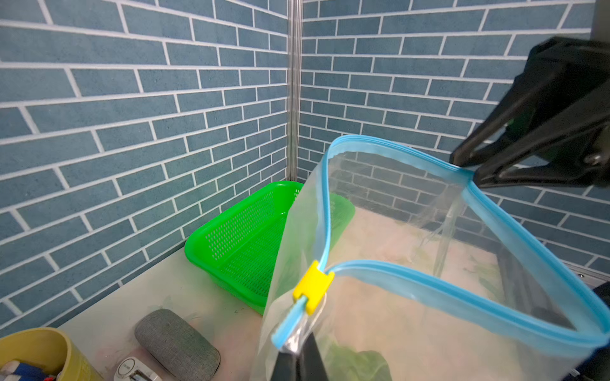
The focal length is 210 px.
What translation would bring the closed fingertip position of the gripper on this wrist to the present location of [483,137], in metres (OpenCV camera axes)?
(0.144, -0.099, 0.070)

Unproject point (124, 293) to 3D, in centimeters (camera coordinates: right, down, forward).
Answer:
(-35.8, 17.2, 43.9)

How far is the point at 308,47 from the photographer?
685 millimetres

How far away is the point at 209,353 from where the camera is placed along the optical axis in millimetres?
331

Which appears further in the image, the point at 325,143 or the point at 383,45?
the point at 325,143

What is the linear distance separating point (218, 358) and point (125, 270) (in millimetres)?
294

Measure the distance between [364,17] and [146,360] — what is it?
850 mm

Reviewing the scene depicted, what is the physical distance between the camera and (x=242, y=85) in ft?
1.89

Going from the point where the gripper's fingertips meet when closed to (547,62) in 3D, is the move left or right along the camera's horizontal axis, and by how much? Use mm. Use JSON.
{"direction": "right", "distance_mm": 165}

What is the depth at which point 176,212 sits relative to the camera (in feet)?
1.73

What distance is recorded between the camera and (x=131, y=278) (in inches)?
18.77

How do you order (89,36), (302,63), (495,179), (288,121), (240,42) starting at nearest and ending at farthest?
(495,179) → (89,36) → (240,42) → (302,63) → (288,121)

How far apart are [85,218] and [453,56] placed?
0.84 meters

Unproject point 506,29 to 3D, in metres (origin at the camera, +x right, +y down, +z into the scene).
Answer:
(0.441, -0.348, 0.454)

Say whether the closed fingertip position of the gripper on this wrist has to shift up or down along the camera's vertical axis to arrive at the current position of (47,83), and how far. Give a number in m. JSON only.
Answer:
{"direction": "up", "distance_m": 0.208}

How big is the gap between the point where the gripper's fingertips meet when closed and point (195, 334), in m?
0.35

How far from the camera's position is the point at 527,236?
151 millimetres

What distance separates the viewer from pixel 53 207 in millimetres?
339

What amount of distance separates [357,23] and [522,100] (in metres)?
0.60

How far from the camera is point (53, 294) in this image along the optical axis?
1.212ft

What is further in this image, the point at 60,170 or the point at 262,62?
the point at 262,62

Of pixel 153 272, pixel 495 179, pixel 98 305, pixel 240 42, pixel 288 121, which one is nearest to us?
pixel 495 179

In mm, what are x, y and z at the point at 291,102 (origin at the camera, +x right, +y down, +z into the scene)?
(-24, -345, 772)

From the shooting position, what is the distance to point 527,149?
14.0cm

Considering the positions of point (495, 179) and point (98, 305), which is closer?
point (495, 179)

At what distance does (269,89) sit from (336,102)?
22.2 cm

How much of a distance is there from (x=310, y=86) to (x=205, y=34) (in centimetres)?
37.0
